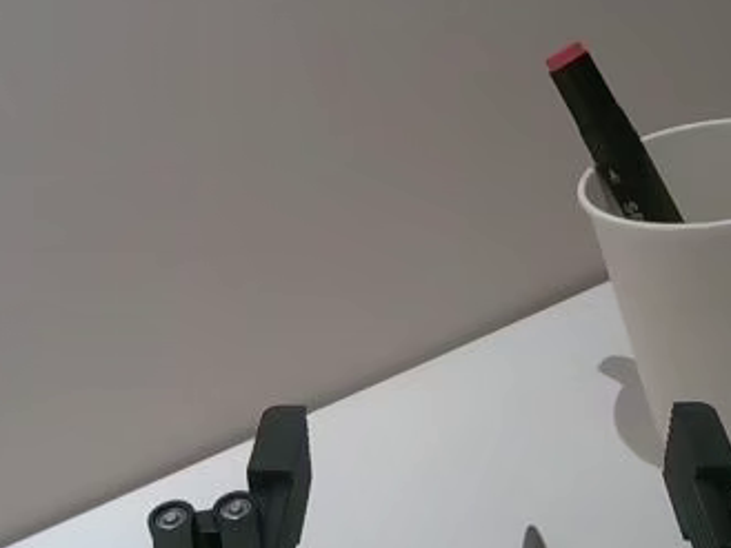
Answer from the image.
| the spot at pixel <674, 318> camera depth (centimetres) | 26.9 |
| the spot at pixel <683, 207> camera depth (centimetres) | 32.1 |
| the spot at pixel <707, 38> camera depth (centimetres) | 43.5 |
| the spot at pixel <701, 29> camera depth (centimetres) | 43.2 |
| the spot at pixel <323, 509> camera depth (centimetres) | 36.4 |
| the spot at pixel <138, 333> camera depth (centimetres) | 39.9 |
